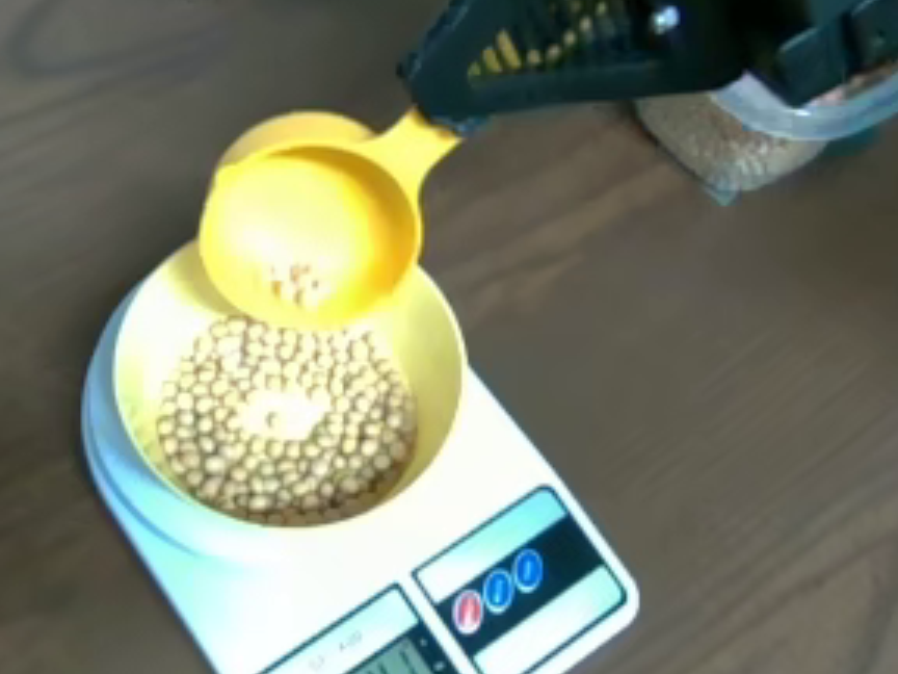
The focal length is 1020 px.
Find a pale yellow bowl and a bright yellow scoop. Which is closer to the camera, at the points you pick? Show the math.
Pale yellow bowl: at (179, 301), depth ≈ 37.0 cm
Bright yellow scoop: at (310, 213), depth ≈ 30.0 cm
Depths: 30.0 < 37.0
Closer to the camera: bright yellow scoop
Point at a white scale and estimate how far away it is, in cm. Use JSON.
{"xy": [378, 650], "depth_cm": 37.4}
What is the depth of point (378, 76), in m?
0.51
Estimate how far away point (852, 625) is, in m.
0.41
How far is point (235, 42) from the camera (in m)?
0.51
